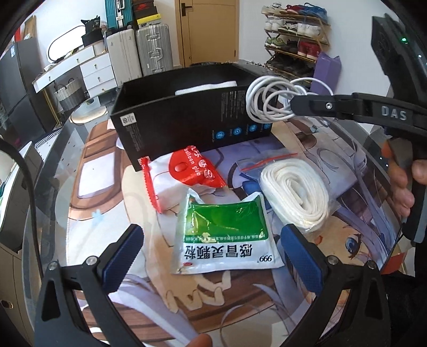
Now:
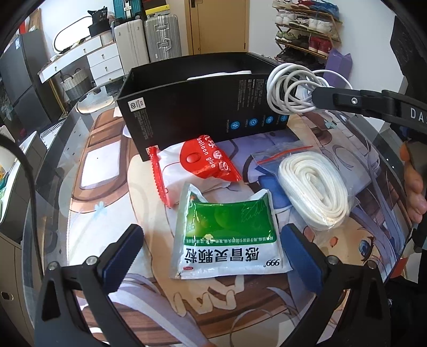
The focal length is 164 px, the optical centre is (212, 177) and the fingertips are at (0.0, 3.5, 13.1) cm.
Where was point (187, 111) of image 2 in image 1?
[174, 124]
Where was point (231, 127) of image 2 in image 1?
[216, 137]
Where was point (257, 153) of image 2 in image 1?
[241, 160]
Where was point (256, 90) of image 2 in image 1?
[238, 101]
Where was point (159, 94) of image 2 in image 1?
[148, 109]
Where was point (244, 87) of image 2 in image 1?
[227, 99]
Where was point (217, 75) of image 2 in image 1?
[202, 88]
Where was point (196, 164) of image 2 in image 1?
[183, 173]
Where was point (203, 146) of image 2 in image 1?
[190, 156]
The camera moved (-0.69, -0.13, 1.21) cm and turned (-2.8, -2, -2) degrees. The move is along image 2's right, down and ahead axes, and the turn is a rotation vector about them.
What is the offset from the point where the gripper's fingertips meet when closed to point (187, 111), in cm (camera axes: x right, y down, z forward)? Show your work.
Match in image 1: (174, 124)
Lens distortion: small
Corrected for the turn = (174, 124) rotated by (2.8, 2, 2) degrees = (181, 114)
Parallax in x = 181 - 187 = -6 px, too small to triangulate
Estimated depth ≈ 13.2 cm
Right of the camera ≈ -2.2 cm
Down from the camera ≈ -5.6 cm
Offset = (right, down, depth) - fingertips = (-2.2, -5.6, 13.2) - (0.0, 3.5, 13.1) = (-2.2, -9.1, 0.1) cm
Between the fingers? no
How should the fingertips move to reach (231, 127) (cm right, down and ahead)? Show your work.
Match in image 1: (216, 137)
Lens distortion: small
Corrected for the turn = (216, 137) rotated by (2.8, 2, 2) degrees = (223, 129)
Parallax in x = 223 - 231 = -8 px, too small to triangulate
Estimated depth ≈ 16.3 cm
Right of the camera = (x - centre x) · depth / focal length = (231 - 212) · 16.3 / 164 = 1.9 cm
Down from the camera = (y - centre y) · depth / focal length = (127 - 177) · 16.3 / 164 = -5.0 cm
Offset = (right, down, depth) - fingertips = (1.9, -5.0, 16.3) - (0.0, 3.5, 13.1) = (1.9, -8.5, 3.2) cm
Between the fingers? no
